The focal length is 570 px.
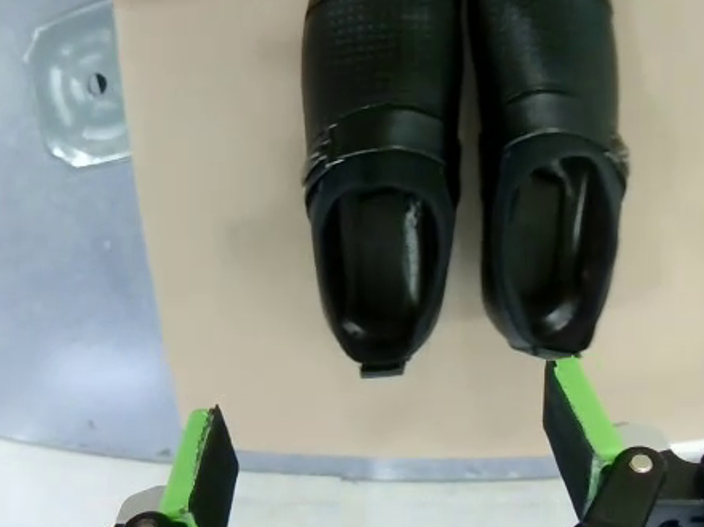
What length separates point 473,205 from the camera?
0.356m

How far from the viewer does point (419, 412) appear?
0.415 meters

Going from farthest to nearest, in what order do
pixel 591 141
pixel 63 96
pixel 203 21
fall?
1. pixel 63 96
2. pixel 203 21
3. pixel 591 141

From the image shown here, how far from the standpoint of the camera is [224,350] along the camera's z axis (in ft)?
1.346

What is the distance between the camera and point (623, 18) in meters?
0.305

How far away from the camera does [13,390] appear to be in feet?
5.213

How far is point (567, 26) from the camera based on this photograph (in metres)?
0.269

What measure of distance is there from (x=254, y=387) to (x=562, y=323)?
23.0 centimetres

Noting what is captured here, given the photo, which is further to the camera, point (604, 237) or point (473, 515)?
point (473, 515)

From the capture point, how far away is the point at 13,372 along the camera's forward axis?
156.2 centimetres

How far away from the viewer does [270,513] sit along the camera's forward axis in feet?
5.419

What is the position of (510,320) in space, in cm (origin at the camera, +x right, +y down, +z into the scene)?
(8.3, 2.9, 29.2)

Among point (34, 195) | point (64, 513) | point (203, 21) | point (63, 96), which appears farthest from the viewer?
point (64, 513)

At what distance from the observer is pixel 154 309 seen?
1.411 metres

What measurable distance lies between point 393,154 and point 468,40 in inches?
3.90

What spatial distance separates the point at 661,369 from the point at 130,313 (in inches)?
51.98

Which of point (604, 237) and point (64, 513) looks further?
point (64, 513)

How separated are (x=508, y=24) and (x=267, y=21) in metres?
0.143

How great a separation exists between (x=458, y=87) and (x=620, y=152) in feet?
0.291

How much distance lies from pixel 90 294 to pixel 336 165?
134.7cm

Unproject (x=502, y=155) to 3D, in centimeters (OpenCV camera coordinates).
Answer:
(7.3, -5.2, 27.0)

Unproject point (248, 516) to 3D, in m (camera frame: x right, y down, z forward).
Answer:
(-0.313, 0.791, 1.662)

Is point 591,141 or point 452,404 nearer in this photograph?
point 591,141
